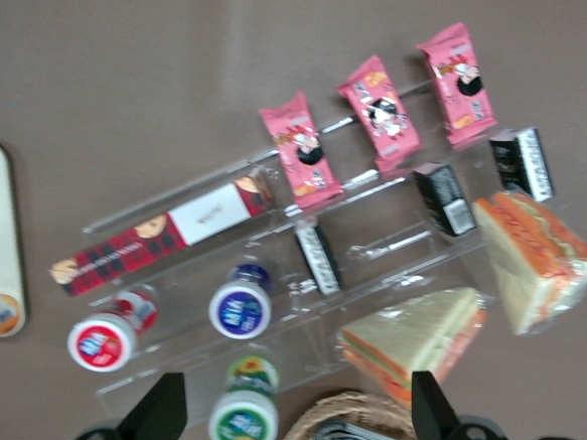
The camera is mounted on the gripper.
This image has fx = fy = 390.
(1) Let me know the depth of the sandwich located at (547,267).
A: 29.7 cm
B: 41.7 cm
Solution: A: 29.7 cm
(2) What lateral offset separates the sandwich located at (547,267) from the gripper's fingertips?
A: right: 17.9 cm
B: left: 17.9 cm
Solution: A: right: 17.9 cm
(3) camera view, up or down, to get the fingers pointed at the sandwich located at (547,267)
A: down
B: up
Solution: B: up
